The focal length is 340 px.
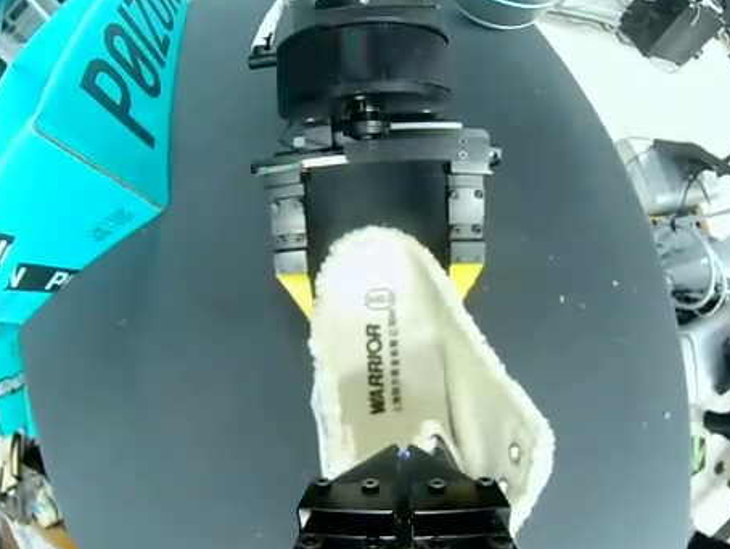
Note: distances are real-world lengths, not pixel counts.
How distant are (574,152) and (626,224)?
73mm

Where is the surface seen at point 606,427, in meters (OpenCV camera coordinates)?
(0.178, 0.107, 0.186)

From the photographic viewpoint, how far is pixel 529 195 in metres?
0.225

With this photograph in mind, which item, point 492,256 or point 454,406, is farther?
point 492,256

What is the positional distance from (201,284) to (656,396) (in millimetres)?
368

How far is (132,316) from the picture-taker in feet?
0.764

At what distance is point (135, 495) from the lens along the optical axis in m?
0.201

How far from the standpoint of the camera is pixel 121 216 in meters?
0.222

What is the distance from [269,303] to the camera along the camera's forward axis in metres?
0.225

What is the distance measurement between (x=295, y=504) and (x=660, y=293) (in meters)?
0.329

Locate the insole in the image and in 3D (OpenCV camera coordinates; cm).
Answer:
(389,366), at (1.3, 5.0, 18.3)

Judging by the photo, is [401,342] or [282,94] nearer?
[282,94]

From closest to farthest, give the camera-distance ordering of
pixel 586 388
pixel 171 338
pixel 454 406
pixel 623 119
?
pixel 454 406 → pixel 586 388 → pixel 171 338 → pixel 623 119

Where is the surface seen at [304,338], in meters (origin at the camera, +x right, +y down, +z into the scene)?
(-0.040, 0.041, 0.218)

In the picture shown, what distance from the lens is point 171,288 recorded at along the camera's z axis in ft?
0.768

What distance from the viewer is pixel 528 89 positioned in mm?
248

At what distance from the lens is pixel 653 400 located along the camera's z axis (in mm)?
185

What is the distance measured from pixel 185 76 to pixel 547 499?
0.510 meters
